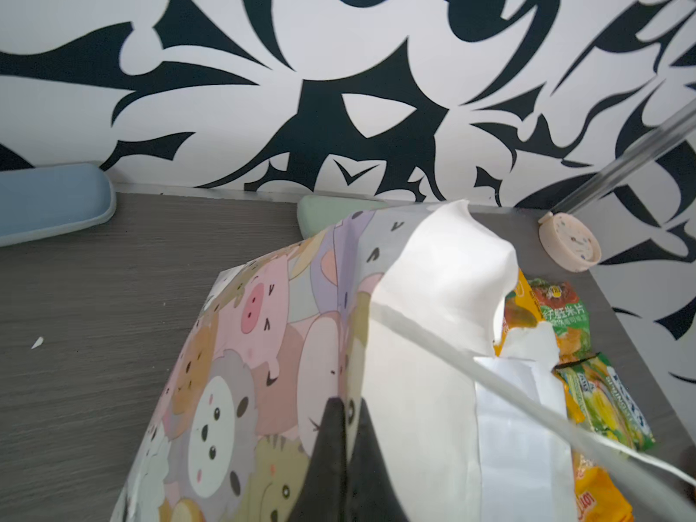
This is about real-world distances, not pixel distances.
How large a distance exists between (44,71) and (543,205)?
93.2 cm

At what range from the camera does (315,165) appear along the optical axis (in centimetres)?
48.0

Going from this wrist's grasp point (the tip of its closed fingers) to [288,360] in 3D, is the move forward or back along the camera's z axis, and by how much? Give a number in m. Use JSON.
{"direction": "forward", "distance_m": 0.033}

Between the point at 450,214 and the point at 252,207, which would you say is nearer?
the point at 450,214

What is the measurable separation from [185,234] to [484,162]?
53.8cm

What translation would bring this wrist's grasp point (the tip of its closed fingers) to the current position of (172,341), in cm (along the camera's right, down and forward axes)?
(-20.1, 3.9, 24.0)

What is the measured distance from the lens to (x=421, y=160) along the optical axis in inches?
20.57

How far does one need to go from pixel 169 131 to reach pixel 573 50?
57.0 cm

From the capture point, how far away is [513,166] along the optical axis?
23.38 inches

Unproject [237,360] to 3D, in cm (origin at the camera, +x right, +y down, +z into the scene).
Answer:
(-5.8, 4.9, 15.5)

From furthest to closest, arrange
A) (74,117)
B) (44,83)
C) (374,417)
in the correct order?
(74,117) → (44,83) → (374,417)

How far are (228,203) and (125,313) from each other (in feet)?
0.626

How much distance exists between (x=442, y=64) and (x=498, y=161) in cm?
25.8

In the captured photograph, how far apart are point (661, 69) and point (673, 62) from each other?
0.55 inches

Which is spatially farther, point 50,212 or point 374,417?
point 50,212

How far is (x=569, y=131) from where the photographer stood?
54.2 cm

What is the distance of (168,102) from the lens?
348 millimetres

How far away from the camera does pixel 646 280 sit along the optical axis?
629 mm

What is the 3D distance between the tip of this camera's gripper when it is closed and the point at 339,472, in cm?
2.9

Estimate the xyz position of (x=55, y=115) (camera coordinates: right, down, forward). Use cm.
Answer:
(-34.5, -16.0, 33.1)

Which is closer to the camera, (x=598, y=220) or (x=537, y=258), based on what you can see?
(x=537, y=258)

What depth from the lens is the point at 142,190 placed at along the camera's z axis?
16.77 inches

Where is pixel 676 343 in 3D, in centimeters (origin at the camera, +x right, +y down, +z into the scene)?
(64.8, 15.2, 59.2)

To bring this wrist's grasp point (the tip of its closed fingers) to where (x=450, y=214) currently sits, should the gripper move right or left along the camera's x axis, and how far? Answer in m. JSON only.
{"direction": "right", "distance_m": 0.048}

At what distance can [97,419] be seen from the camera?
0.286 metres

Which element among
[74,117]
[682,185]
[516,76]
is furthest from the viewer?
[682,185]

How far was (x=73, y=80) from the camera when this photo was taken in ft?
1.009
